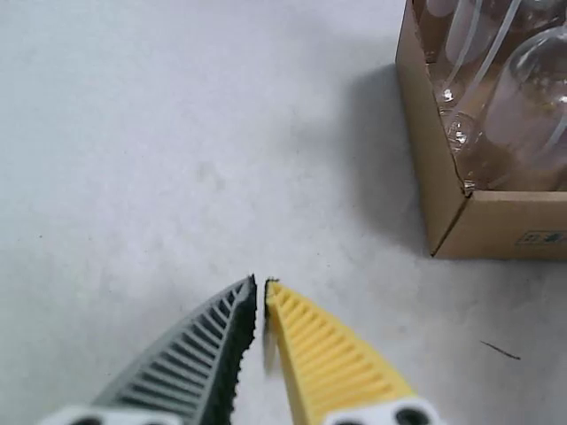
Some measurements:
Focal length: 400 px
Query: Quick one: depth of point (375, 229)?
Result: Roughly 0.206 m from the viewpoint.
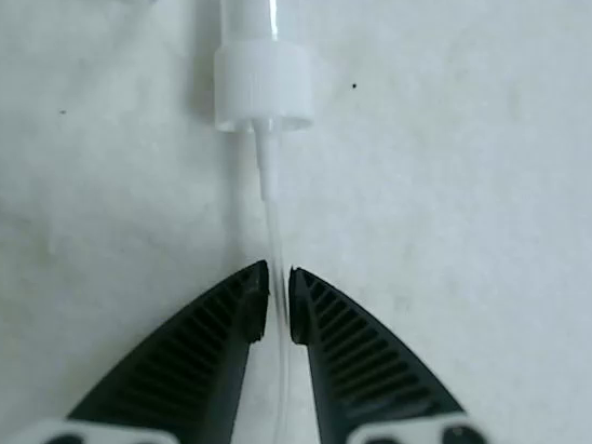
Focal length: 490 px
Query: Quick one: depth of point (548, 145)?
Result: Roughly 0.158 m from the viewpoint.
